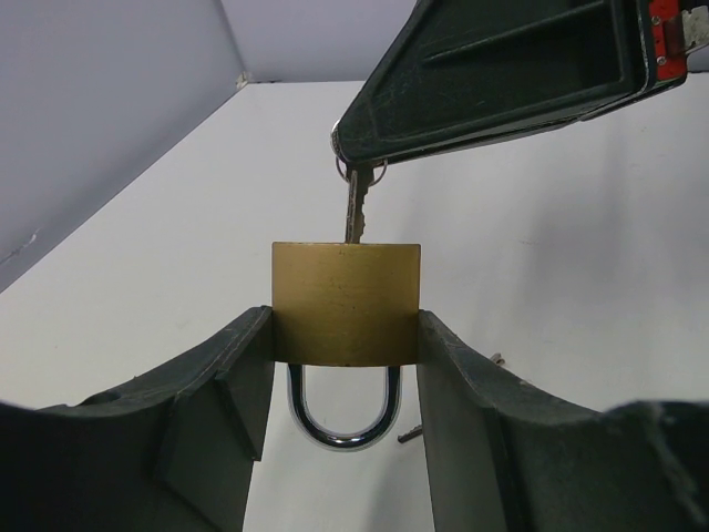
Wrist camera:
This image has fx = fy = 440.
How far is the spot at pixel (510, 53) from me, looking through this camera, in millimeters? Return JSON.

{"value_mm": 122}

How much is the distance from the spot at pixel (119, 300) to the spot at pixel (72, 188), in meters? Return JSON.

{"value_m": 0.237}

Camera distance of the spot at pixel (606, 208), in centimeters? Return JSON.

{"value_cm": 35.5}

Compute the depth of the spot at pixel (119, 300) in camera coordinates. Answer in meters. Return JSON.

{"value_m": 0.401}

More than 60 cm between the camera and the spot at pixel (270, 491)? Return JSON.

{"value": false}

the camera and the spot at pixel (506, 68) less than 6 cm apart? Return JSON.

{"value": false}

